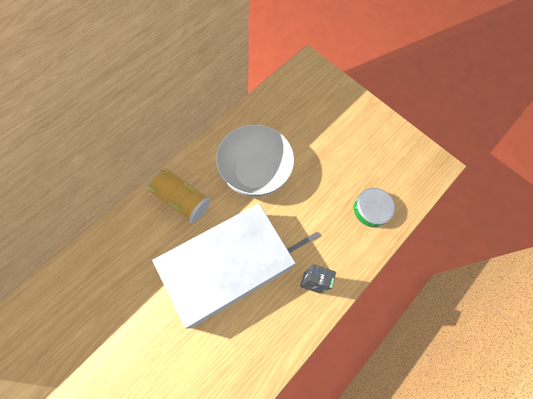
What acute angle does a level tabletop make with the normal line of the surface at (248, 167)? 90°
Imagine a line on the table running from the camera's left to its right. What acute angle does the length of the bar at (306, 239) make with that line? 30°
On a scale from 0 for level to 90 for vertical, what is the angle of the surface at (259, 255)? 0°
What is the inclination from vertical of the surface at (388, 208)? 90°
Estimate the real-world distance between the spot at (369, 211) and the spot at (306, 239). 0.15 m
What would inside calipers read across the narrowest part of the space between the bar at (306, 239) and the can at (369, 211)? 0.10 m
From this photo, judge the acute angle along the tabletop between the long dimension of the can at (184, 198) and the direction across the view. 35°
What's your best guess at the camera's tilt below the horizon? 70°
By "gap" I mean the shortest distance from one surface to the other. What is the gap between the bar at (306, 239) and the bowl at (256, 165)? 0.12 m
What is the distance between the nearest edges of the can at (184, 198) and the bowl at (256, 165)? 0.05 m
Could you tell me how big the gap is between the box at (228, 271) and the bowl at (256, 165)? 0.02 m
